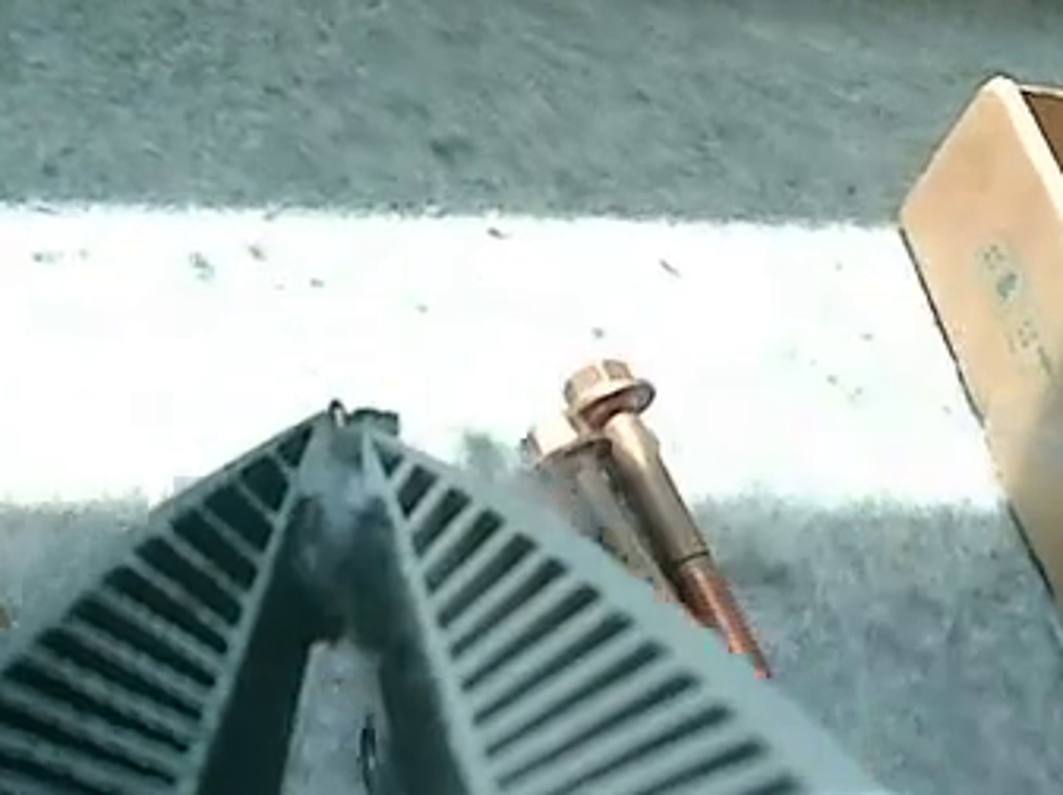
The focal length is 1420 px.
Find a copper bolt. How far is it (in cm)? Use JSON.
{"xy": [604, 395], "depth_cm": 28.9}
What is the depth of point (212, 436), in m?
0.28
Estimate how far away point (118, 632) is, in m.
0.10
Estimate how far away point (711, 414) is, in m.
0.31
